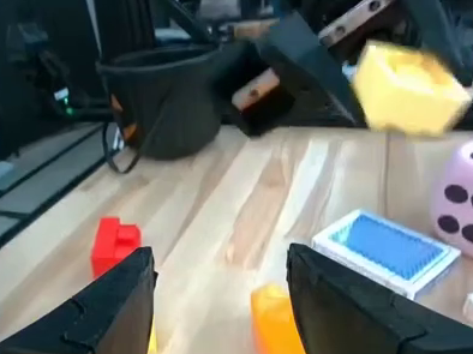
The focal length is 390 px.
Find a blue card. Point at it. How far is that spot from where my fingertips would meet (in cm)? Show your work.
Where the fingertips would meet: pixel (228, 268), depth: about 10.9 cm
Blue card: pixel (389, 249), depth: about 31.2 cm
Forward = object depth - fingertip depth = 31.2 - 10.9 = 20.3 cm
Right of the fingertips: about 14.9 cm
Down from the fingertips: about 1.9 cm
Total distance = sqrt(forward^2 + right^2 + down^2) = sqrt(20.3^2 + 14.9^2 + 1.9^2) = 25.3 cm
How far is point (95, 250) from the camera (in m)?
0.340
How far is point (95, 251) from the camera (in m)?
0.339
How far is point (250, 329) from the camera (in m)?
0.288
